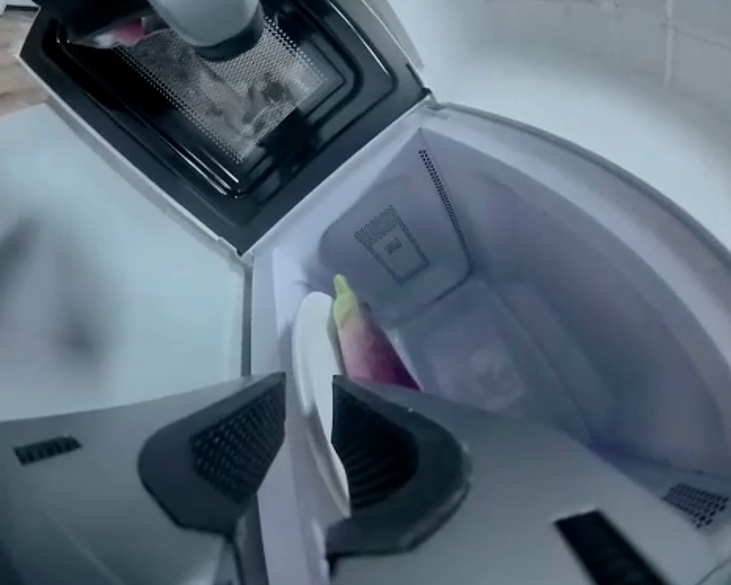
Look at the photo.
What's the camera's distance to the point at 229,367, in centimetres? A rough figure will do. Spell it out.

Sixteen centimetres.

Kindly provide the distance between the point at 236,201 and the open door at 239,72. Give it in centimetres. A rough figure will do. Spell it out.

Twelve centimetres.

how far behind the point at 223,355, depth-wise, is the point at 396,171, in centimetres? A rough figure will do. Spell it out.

Three centimetres.

